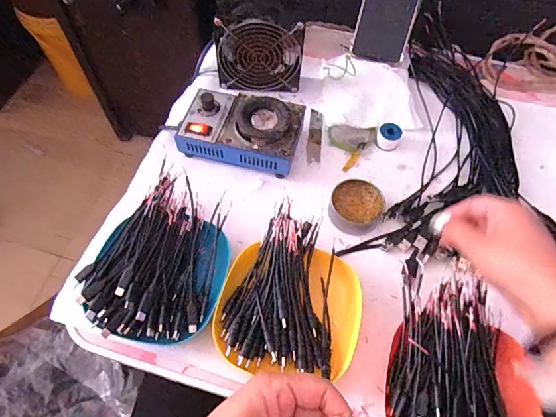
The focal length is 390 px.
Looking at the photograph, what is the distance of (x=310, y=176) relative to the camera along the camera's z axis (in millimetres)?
512

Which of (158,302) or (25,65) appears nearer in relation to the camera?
(158,302)

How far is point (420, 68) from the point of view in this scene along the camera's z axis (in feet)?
1.968

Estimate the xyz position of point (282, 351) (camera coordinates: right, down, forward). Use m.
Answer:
(0.004, 0.136, 0.373)

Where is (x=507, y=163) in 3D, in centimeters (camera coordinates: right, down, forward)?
(29.8, -5.9, 51.1)

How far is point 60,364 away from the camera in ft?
2.129

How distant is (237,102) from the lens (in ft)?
1.677

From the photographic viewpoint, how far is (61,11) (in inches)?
32.68

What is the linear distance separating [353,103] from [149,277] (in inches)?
14.43

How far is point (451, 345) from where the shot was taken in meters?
0.364

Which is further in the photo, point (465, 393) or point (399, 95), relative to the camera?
point (399, 95)

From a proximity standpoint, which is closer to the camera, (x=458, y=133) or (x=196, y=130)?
(x=196, y=130)

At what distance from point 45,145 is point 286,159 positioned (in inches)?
42.48

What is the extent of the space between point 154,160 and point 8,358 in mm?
456

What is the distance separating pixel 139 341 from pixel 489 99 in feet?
1.837

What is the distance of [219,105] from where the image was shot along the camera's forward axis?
1.691 feet

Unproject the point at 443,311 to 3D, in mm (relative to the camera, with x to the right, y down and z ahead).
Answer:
(158, 98, 378)

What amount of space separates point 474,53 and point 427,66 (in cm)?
8.8

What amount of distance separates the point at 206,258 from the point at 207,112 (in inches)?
7.88

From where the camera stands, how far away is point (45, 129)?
4.041 ft

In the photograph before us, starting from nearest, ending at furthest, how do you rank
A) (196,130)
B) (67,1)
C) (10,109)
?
1. (196,130)
2. (67,1)
3. (10,109)

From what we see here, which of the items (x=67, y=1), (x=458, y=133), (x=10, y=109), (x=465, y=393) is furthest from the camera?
(x=10, y=109)

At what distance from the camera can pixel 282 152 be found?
480 mm
